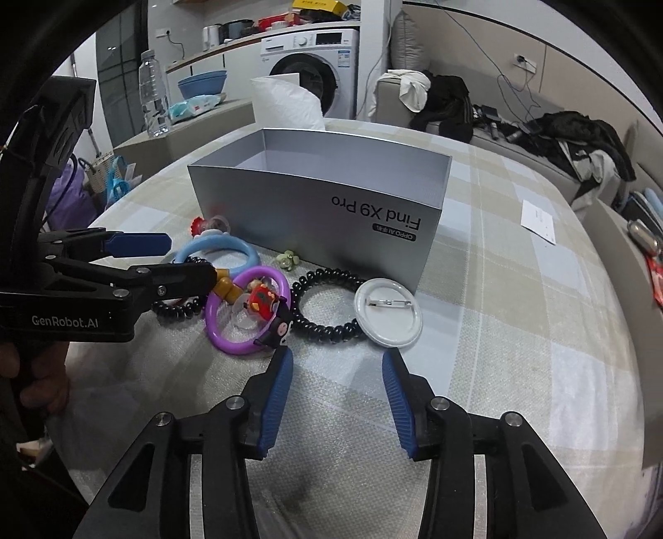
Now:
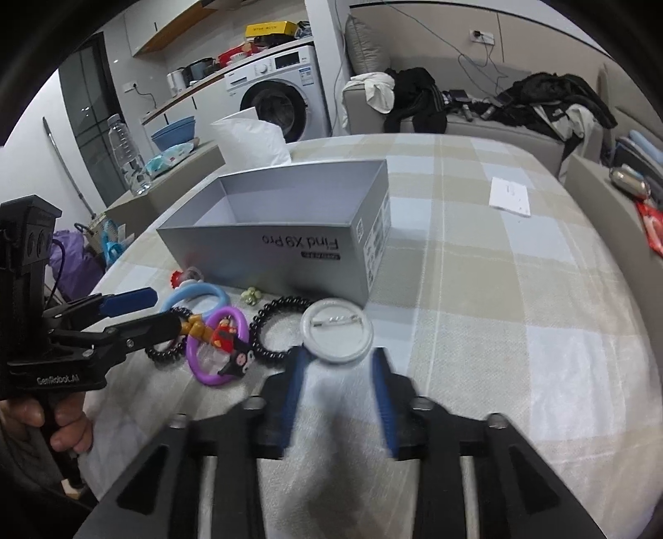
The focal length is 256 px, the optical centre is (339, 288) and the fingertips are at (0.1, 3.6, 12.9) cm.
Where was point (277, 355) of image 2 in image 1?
[323, 330]
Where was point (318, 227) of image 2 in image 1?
[407, 202]
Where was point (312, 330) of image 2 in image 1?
[366, 308]
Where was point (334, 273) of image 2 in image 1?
[398, 254]
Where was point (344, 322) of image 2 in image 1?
[397, 306]
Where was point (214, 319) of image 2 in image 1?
[245, 278]
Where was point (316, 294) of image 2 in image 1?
[368, 271]
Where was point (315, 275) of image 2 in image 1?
[375, 251]
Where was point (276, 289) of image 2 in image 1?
[316, 258]
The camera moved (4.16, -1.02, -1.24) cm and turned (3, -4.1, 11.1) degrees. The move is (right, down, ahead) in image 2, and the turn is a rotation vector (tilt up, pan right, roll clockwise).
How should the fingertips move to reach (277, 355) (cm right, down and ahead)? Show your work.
In image 1: (323, 330)
Lens distortion: small
Without the rotation = (323, 330) rotated by (-3, 4.1, -11.1) degrees = (351, 344)
Disparity in x = 351 - 277 = 74 px
Pixels from centre = 351 - 339 = 12 px
Depth = (focal length × move right - pixels from centre × move ahead) / disparity = (256 × 4.16 - 12 × (-1.24)) / 74 = (1064.96 - (-14.88)) / 74 = 1079.84 / 74 = 14.6 cm
Right of the camera ≈ -3.6 cm
Down from the camera ≈ 4.0 cm
From the fingertips = (right, down, depth) - fingertips = (-3.6, 4.0, 14.6) - (0.1, 3.6, 12.9) = (-3.7, 0.4, 1.7) cm
Between the fingers? maybe
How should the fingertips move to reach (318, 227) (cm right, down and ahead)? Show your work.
In image 1: (407, 202)
Lens distortion: small
Without the rotation = (407, 202) rotated by (-3, 4.1, -11.1) degrees = (409, 202)
Disparity in x = 409 - 318 = 91 px
Pixels from centre = 409 - 339 = 70 px
Depth = (focal length × move right - pixels from centre × move ahead) / disparity = (256 × 4.16 - 70 × (-1.24)) / 91 = (1064.96 - (-86.8)) / 91 = 1151.76 / 91 = 12.7 cm
Right of the camera = (x - centre x) × depth / focal length = (318 - 339) × 12.7 / 256 = -1.0 cm
Down from the camera = (y - centre y) × depth / focal length = (227 - 288) × 12.7 / 256 = -3.0 cm
From the fingertips = (right, down, depth) - fingertips = (-1.0, -3.0, 12.7) - (0.1, 3.6, 12.9) = (-1.1, -6.6, -0.2) cm
Between the fingers? no
